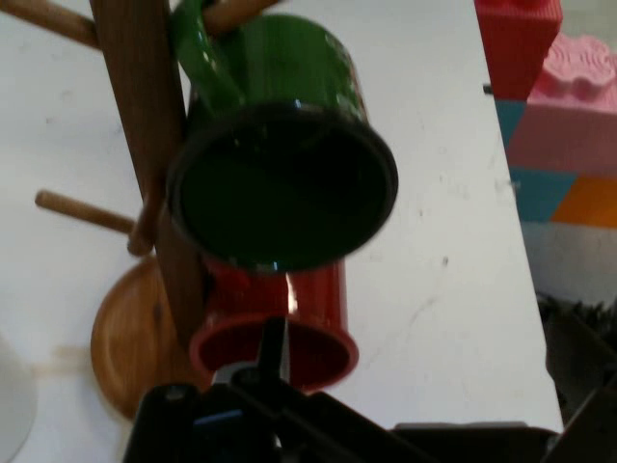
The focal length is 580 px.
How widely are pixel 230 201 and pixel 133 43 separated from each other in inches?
3.34

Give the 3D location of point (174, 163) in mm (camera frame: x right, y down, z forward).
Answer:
(-50, -25, 215)

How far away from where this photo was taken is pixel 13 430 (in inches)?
14.83

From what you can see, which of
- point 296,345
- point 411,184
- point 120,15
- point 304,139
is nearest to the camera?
point 120,15

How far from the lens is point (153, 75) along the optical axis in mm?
213

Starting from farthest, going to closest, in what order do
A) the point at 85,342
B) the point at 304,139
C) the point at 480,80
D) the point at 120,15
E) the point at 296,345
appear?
the point at 480,80 → the point at 85,342 → the point at 296,345 → the point at 304,139 → the point at 120,15

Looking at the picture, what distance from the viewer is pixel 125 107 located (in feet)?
0.73

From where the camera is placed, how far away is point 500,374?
1.389 feet

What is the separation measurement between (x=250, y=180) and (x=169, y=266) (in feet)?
0.25

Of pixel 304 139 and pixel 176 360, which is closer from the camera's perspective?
pixel 304 139

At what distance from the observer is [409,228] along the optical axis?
49.2 centimetres

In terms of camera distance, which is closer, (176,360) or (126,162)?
(176,360)

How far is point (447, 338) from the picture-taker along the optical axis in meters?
0.44

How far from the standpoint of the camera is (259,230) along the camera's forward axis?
26.2 centimetres

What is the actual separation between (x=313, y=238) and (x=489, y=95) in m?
0.40

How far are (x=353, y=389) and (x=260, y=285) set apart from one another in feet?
0.46

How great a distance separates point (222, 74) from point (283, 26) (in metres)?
0.05

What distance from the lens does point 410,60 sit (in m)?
0.61

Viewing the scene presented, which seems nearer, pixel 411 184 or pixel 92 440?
pixel 92 440

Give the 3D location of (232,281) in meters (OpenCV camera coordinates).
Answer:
(-0.042, 0.028, 0.320)

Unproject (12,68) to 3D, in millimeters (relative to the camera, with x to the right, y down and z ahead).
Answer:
(-295, -161, 585)

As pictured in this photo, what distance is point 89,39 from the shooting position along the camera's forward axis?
205 mm

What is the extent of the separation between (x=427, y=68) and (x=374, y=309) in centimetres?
28.9
